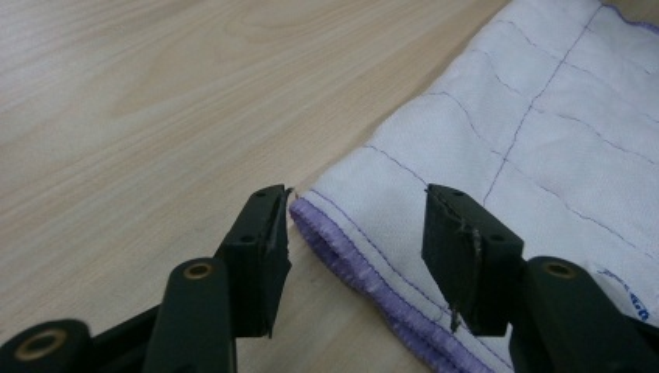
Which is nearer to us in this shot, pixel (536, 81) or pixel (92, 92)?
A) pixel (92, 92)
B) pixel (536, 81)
A
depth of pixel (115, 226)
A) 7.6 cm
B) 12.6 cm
B
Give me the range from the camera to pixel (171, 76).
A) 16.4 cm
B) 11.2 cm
A
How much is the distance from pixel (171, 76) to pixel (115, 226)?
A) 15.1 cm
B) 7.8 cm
B
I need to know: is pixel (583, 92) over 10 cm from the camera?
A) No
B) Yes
B
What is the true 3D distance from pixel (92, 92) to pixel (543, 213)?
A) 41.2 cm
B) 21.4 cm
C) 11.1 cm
B
